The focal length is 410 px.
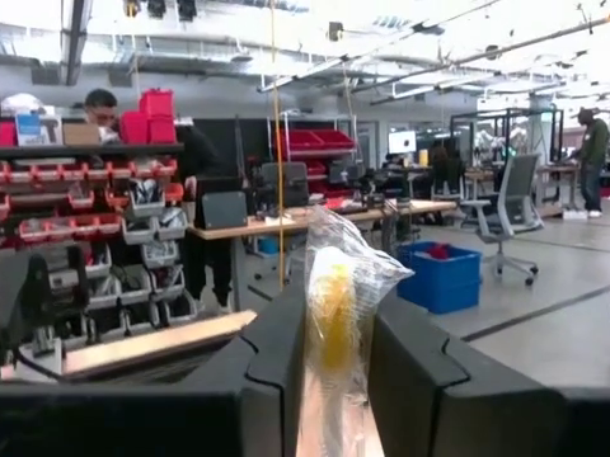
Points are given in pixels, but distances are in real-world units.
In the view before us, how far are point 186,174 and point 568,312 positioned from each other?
102.79 inches

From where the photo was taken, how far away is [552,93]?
5568mm

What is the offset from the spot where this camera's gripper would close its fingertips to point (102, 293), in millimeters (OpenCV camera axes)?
(-984, 296, 1817)

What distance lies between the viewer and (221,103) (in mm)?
5042

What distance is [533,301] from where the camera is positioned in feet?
9.854

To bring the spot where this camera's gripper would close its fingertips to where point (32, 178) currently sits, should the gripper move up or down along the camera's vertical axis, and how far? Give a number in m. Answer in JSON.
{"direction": "up", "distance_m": 0.243}

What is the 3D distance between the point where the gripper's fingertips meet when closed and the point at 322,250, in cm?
1.5

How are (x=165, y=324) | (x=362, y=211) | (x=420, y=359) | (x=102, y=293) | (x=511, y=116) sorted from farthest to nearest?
(x=511, y=116) → (x=362, y=211) → (x=165, y=324) → (x=102, y=293) → (x=420, y=359)

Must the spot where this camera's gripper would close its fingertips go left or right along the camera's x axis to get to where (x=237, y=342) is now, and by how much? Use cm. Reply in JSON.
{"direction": "left", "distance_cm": 1.8}

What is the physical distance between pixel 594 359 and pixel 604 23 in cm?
416.8

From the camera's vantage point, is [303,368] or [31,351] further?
[31,351]

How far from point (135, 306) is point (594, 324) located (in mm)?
2706

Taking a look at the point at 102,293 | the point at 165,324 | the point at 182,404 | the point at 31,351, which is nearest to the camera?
the point at 182,404

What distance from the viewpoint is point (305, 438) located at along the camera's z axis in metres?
0.102

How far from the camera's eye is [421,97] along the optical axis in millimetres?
5563

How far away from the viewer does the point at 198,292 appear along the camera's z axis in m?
2.265

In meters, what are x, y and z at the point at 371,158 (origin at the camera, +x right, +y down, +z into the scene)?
(0.882, -0.940, 5.488)

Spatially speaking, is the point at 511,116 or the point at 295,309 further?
the point at 511,116

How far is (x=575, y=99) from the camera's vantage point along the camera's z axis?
18.284 ft

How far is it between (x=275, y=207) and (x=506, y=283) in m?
2.085

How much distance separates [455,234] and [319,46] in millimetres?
2759

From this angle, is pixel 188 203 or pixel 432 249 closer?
pixel 188 203

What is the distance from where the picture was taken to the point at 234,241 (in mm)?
2323

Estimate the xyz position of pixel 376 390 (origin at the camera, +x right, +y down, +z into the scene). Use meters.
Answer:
(0.015, 0.035, 0.088)

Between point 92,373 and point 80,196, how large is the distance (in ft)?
5.399

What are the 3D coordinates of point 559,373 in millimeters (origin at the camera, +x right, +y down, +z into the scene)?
(1242, 710, 2024)

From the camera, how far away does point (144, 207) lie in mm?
1974
